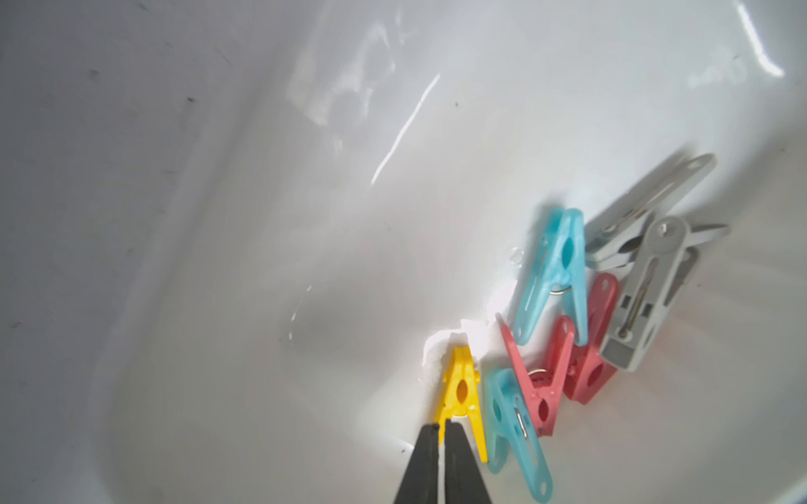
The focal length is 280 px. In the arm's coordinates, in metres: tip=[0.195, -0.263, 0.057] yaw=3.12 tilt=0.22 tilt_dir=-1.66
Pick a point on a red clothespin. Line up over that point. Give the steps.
Red clothespin: pixel (592, 371)
Going straight down, the gripper lands at: (419, 352)
Error right in the picture: about 0.082 m
Error up in the picture: about -0.008 m
Picture right, in the arm's axes = (cos(yaw), sin(yaw)) = (cos(3.12), sin(3.12)) = (-1.000, 0.022)
Picture up, in the arm's axes = (-sin(yaw), cos(yaw)) = (-0.022, -1.000)
Move = error right * picture right + error up * picture up = 0.082 * (-1.000, 0.022) + (-0.008) * (-0.022, -1.000) = (-0.082, 0.010) m
Target = tip + move = (0.195, -0.263) + (-0.082, 0.010) = (0.113, -0.253) m
Distance to move = sqrt((-0.082)^2 + 0.010^2) = 0.083 m
Lined up before the move (within 0.02 m)? 0.083 >= 0.02, so no
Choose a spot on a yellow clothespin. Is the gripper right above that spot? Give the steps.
Yellow clothespin: pixel (460, 379)
Going straight down, the gripper lands at: (419, 352)
Error right in the picture: about 0.018 m
Error up in the picture: about -0.009 m
Picture right, in the arm's axes = (cos(yaw), sin(yaw)) = (cos(3.12), sin(3.12)) = (-1.000, 0.022)
Picture up, in the arm's axes = (-sin(yaw), cos(yaw)) = (-0.022, -1.000)
Move = error right * picture right + error up * picture up = 0.018 * (-1.000, 0.022) + (-0.009) * (-0.022, -1.000) = (-0.018, 0.009) m
Target = tip + move = (0.195, -0.263) + (-0.018, 0.009) = (0.177, -0.254) m
Distance to move = sqrt((-0.018)^2 + 0.009^2) = 0.02012 m
Lined up (within 0.02 m)? 0.02012 >= 0.02, so no
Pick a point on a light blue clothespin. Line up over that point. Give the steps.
Light blue clothespin: pixel (508, 426)
Going straight down, the gripper lands at: (419, 352)
Error right in the picture: about 0.040 m
Error up in the picture: about -0.027 m
Picture right, in the arm's axes = (cos(yaw), sin(yaw)) = (cos(3.12), sin(3.12)) = (-1.000, 0.022)
Picture up, in the arm's axes = (-sin(yaw), cos(yaw)) = (-0.022, -1.000)
Move = error right * picture right + error up * picture up = 0.040 * (-1.000, 0.022) + (-0.027) * (-0.022, -1.000) = (-0.039, 0.028) m
Target = tip + move = (0.195, -0.263) + (-0.039, 0.028) = (0.156, -0.235) m
Distance to move = sqrt((-0.039)^2 + 0.028^2) = 0.048 m
Lined up before the move (within 0.02 m)? 0.048 >= 0.02, so no
